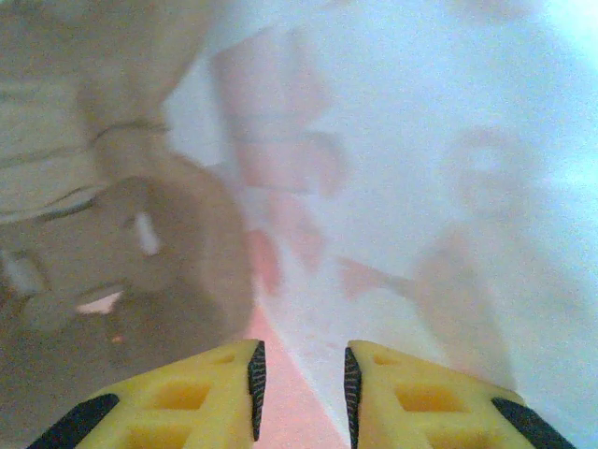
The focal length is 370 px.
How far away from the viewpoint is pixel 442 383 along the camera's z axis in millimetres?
68

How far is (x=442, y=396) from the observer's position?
0.07m

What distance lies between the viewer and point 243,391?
2.68 inches

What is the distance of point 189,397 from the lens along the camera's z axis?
0.07m

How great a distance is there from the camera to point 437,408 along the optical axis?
70mm

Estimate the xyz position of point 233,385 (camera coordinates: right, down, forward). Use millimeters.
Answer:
(-12, 30, 67)

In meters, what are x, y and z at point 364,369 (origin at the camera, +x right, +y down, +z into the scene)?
(0.013, 0.029, 0.073)

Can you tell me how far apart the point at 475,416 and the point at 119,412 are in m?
0.06

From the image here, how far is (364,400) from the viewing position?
0.07 metres

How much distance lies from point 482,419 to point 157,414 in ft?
0.17

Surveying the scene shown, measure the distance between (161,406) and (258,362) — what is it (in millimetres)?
23

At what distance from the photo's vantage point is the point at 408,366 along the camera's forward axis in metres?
0.07

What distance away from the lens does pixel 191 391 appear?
71mm
